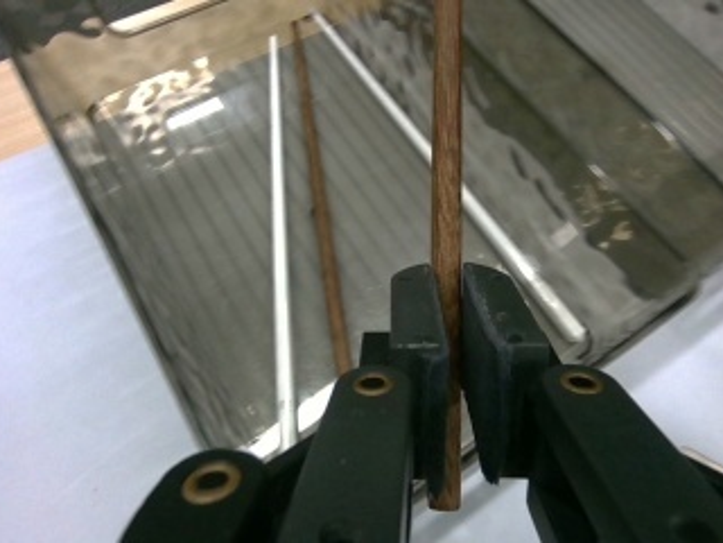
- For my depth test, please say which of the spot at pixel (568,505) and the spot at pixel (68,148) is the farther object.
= spot at pixel (68,148)
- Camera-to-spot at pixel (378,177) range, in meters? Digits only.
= 0.254
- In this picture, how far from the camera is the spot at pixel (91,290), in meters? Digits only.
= 0.235
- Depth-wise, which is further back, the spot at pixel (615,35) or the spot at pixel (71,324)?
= spot at pixel (615,35)
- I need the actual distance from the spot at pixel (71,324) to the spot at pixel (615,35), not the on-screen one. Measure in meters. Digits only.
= 0.343
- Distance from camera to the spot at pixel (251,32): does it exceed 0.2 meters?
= Yes
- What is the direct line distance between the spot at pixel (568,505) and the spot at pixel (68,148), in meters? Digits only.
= 0.192
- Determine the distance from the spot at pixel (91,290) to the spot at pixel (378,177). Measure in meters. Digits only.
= 0.146
